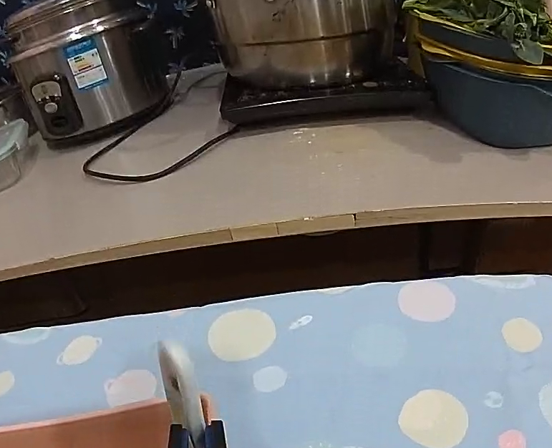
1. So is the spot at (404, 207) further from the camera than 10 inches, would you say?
yes
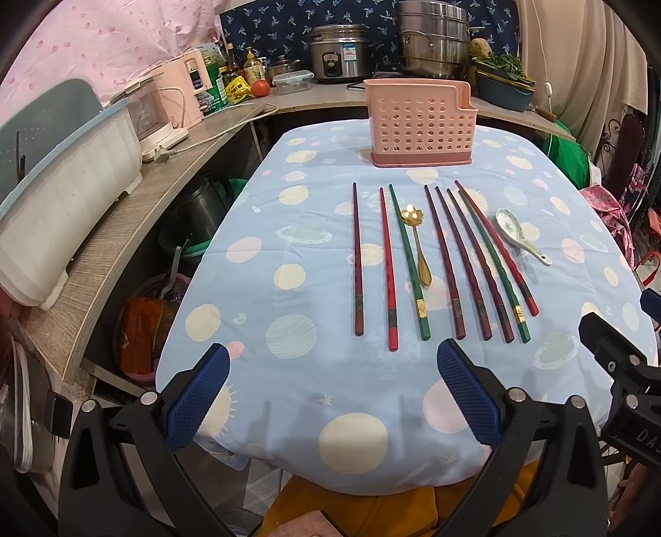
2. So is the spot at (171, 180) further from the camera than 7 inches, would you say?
yes
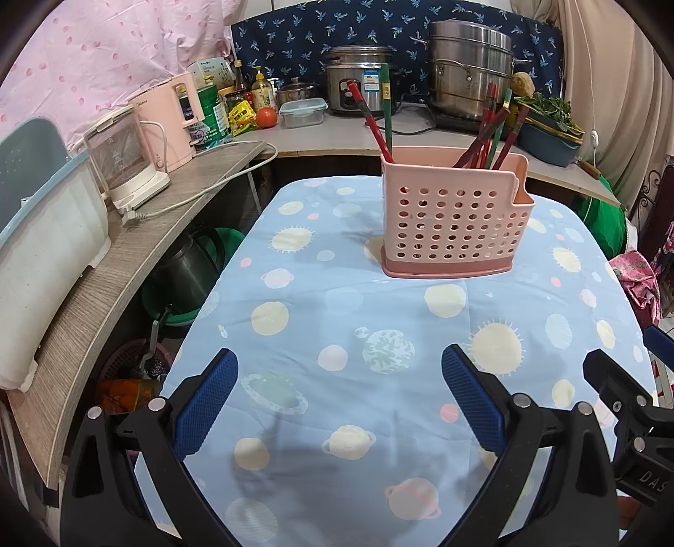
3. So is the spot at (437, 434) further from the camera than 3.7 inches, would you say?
yes
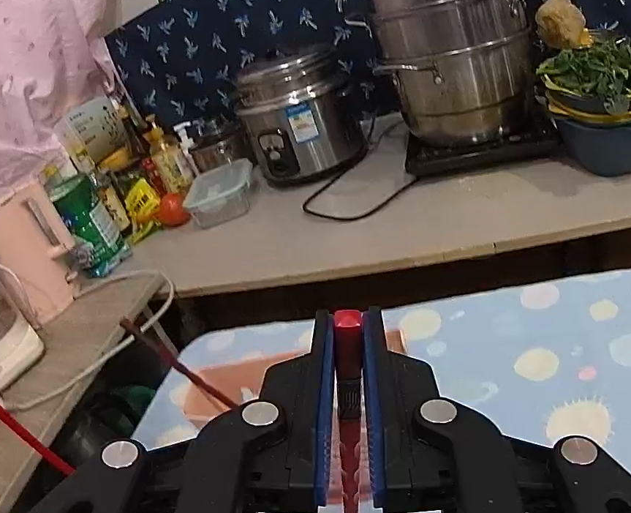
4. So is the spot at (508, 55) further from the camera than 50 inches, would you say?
no
